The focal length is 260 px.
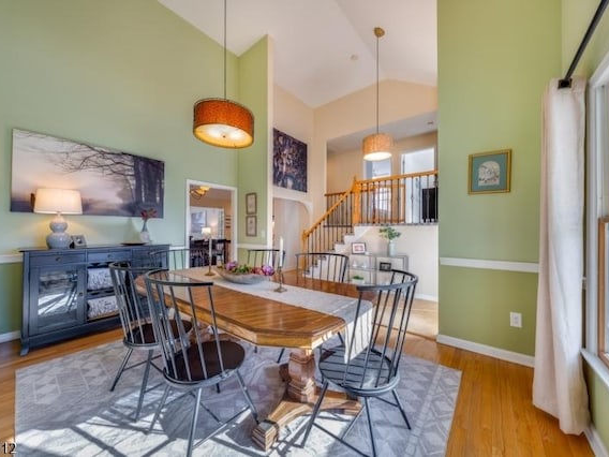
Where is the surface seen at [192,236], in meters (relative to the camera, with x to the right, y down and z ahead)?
(-3.40, 0.24, 7.79)

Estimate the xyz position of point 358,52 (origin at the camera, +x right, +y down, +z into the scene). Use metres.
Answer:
(1.07, -3.51, 5.12)

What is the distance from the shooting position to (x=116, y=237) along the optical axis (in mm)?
3449

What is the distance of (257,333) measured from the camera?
1183mm

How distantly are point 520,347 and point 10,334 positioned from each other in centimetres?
510

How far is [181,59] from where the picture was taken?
414 cm

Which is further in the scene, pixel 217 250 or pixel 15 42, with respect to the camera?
pixel 217 250

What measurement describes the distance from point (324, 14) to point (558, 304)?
5023 mm

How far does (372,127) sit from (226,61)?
3.47m

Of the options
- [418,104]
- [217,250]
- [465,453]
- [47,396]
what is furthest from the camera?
[217,250]

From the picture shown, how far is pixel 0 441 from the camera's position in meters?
1.44

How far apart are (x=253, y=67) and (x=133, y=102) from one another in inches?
85.3

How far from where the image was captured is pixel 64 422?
5.23ft

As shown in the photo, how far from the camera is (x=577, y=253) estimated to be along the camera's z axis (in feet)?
5.19

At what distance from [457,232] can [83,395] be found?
11.4 ft

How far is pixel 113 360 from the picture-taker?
234 cm

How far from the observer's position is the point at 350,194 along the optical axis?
615 cm

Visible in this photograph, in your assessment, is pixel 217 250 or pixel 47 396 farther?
pixel 217 250

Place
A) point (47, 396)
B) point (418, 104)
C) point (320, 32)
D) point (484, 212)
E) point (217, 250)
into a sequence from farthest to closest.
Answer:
point (217, 250)
point (418, 104)
point (320, 32)
point (484, 212)
point (47, 396)

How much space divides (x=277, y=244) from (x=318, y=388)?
6018 mm

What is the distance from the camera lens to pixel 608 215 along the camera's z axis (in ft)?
4.92

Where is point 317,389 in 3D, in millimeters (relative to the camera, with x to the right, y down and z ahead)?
(88, 1079, 1729)
